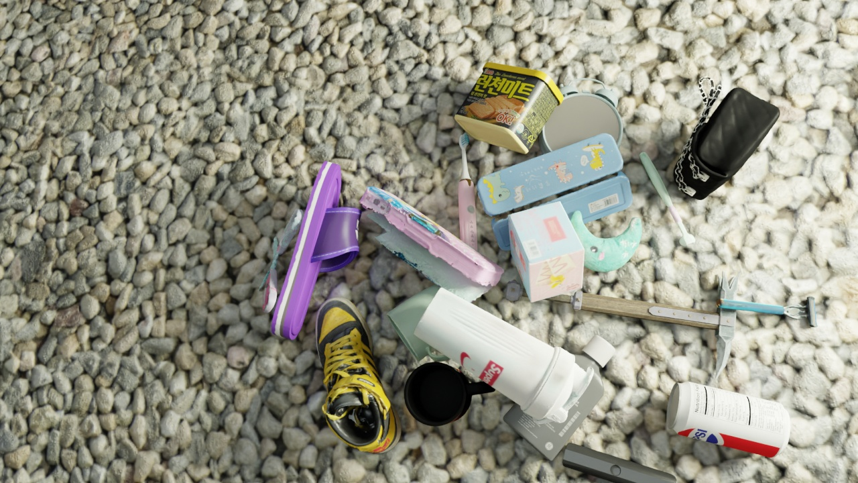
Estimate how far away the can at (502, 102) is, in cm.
92.4
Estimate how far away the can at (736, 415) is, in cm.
79.7
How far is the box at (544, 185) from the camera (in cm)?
88.8
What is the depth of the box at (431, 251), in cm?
89.1
